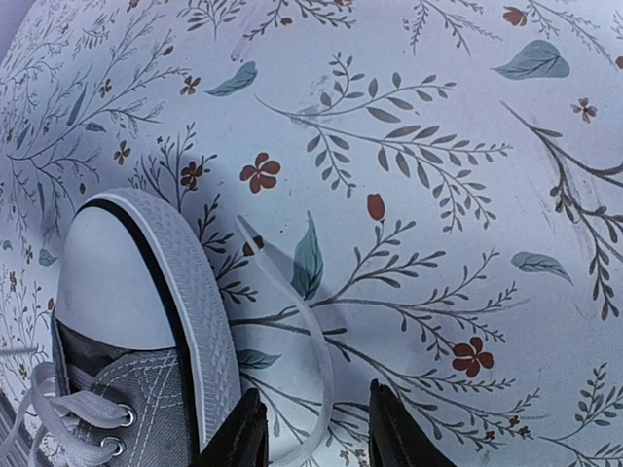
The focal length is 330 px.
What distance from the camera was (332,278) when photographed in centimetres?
11.6

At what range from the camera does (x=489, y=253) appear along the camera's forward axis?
0.100 meters

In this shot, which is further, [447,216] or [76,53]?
[76,53]

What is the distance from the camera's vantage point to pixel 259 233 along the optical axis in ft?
0.417

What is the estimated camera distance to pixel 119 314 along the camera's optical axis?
9.6 centimetres

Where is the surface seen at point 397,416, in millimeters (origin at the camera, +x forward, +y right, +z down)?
(72, 21, 46)

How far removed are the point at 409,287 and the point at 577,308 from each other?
63 millimetres

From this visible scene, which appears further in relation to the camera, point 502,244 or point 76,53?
point 76,53

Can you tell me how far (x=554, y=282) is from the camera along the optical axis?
91 mm

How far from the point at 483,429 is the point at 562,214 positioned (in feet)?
0.263

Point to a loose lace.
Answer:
[312, 325]

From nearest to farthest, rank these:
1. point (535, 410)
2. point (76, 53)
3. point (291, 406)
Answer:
point (535, 410) < point (291, 406) < point (76, 53)

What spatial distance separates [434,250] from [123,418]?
0.403 feet

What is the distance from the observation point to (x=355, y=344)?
4.36 inches

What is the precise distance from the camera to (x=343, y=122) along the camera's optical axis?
0.121 m

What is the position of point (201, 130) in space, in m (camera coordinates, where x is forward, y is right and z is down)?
(0.143, -0.051, -0.046)

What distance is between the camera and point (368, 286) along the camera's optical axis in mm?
112

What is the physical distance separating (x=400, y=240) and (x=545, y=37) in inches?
4.23
